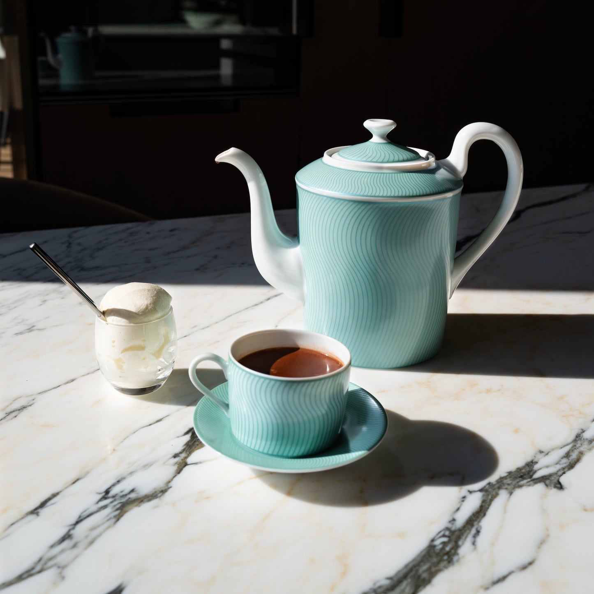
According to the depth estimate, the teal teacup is 29.9 inches from the camera.
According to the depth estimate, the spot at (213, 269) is 46.0 inches from the camera.
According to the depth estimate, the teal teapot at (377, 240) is 34.6 inches from the camera.
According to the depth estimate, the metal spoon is 33.9 inches from the camera.
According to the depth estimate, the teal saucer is 30.5 inches from the camera.
